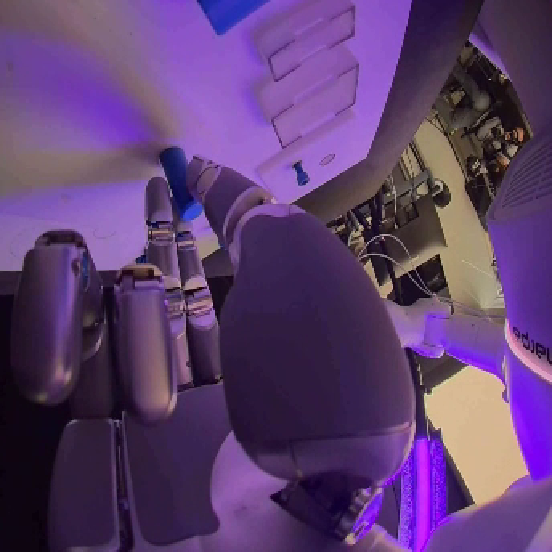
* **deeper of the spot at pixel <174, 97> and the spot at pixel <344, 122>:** the spot at pixel <344, 122>
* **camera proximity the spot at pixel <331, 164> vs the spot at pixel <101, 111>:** the spot at pixel <101, 111>
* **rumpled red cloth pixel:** not in frame
